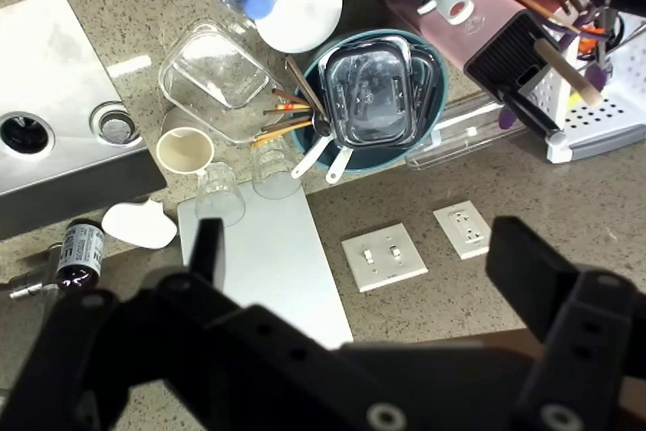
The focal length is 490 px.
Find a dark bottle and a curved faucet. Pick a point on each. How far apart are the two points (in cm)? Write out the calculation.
Dark bottle: pixel (78, 270), depth ≈ 86.3 cm
Curved faucet: pixel (33, 283), depth ≈ 94.3 cm
Offset across the image ≈ 12.3 cm
Depth offset = 94.3 − 86.3 = 8.0 cm
Total distance = √(offset across the image² + depth offset²) = √(12.3² + 8.0²) = 14.7 cm
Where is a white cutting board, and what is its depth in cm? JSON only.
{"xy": [278, 276], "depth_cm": 81.8}
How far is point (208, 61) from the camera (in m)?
0.783
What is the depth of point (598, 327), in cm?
9.3
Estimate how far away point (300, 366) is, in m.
0.083
